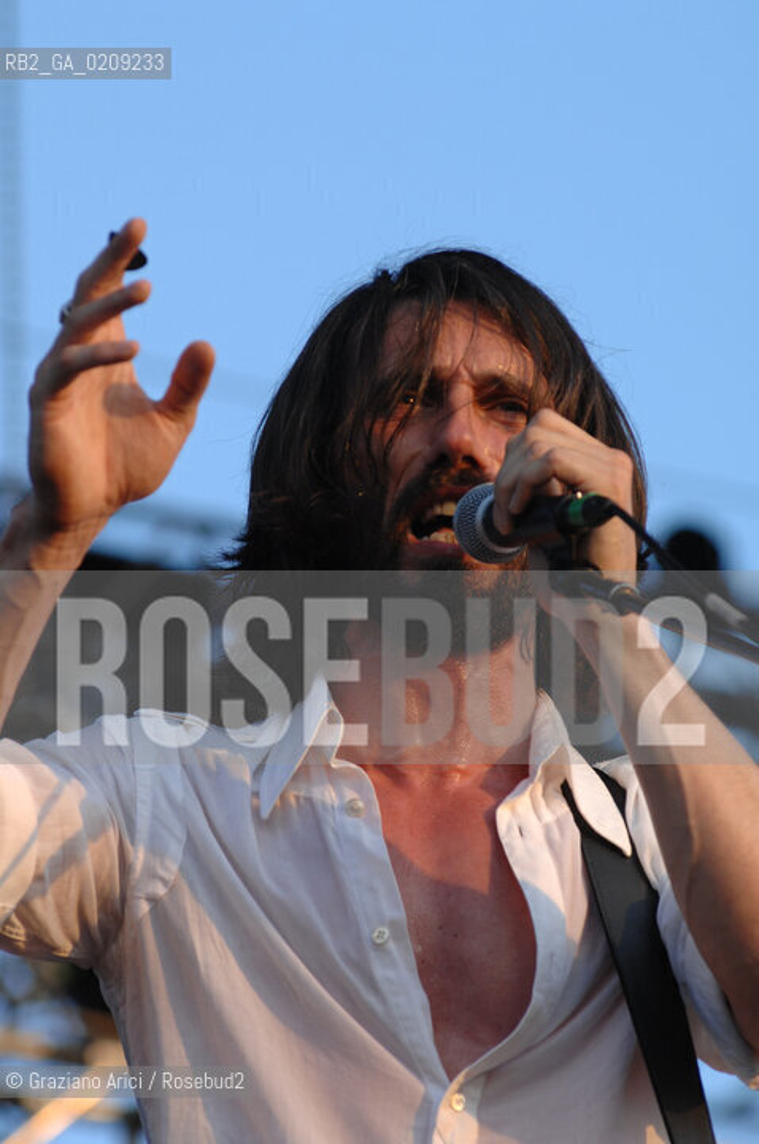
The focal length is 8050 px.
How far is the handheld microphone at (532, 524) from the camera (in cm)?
506.0
